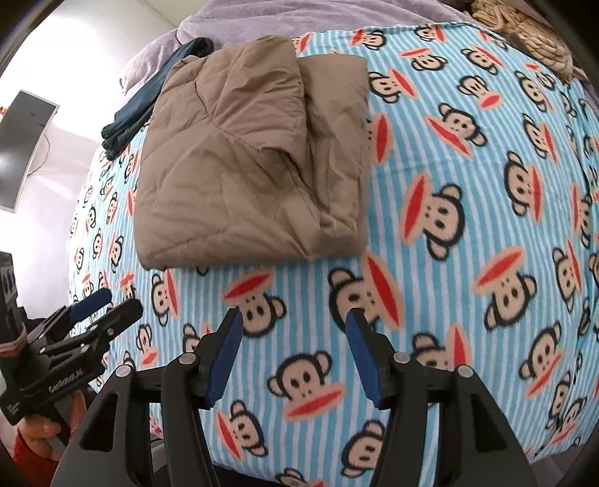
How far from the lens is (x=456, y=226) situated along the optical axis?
18.7 cm

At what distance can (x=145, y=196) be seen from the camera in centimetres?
21.8

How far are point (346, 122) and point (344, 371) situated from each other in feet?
0.78

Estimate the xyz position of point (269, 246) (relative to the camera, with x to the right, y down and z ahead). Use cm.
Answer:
(-1.9, -0.7, 18.6)

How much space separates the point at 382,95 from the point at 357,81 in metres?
0.09

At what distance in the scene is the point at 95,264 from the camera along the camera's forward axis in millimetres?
438

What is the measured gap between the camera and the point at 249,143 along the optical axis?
0.17 m

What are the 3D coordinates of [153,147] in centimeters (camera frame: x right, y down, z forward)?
(-17.0, -13.1, 22.1)

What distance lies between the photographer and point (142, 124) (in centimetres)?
45.4

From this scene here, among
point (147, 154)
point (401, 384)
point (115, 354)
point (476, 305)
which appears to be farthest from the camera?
point (115, 354)

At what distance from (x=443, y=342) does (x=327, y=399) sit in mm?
129

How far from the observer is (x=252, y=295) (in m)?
0.26

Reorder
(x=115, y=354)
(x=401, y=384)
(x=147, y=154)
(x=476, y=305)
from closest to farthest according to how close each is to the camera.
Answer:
(x=401, y=384), (x=476, y=305), (x=147, y=154), (x=115, y=354)

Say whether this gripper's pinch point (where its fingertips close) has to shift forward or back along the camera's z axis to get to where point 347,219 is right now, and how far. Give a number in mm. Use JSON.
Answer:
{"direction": "forward", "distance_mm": 36}

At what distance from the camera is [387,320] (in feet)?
0.66

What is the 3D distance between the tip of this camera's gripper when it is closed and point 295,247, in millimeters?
67

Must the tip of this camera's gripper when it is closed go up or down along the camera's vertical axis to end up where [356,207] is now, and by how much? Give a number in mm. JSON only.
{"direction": "up", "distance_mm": 72}

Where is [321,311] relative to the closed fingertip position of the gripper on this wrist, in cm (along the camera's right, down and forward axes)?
(2.7, 2.1, 9.9)

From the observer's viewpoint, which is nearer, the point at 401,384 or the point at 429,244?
the point at 401,384

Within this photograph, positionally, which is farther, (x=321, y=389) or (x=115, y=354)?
(x=115, y=354)

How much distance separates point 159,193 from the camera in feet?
0.67

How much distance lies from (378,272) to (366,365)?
0.475ft

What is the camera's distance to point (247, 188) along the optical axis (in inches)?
7.38

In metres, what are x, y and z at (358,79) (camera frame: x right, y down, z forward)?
(0.067, -0.179, 0.178)

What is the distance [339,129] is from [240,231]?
12.2 centimetres

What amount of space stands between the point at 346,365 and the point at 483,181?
248 mm

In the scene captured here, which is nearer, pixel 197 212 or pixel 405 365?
pixel 405 365
